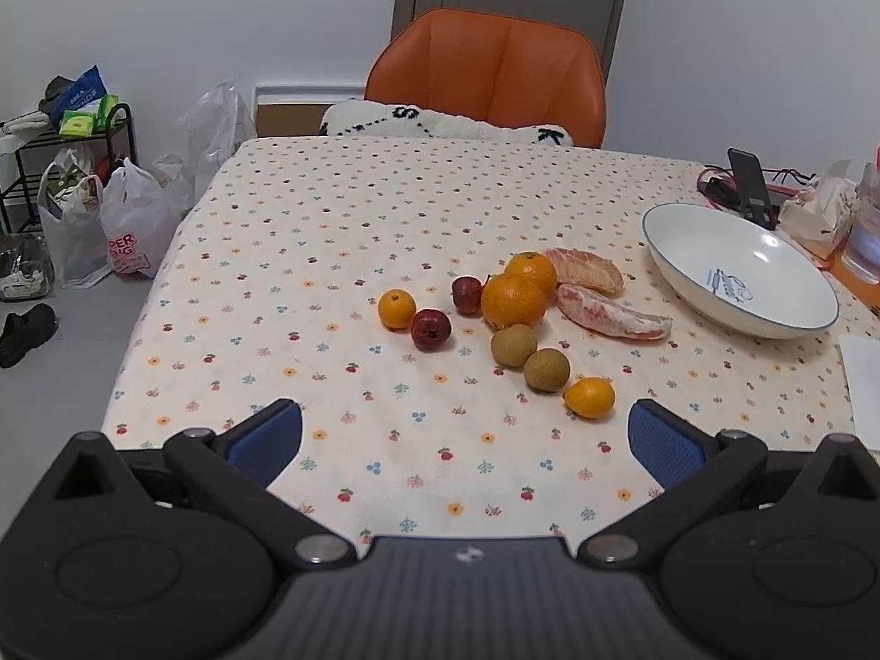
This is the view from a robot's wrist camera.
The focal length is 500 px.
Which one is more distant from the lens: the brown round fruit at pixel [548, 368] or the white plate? the white plate
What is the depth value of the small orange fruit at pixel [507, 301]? 312 mm
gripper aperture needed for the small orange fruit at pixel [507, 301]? 42 mm
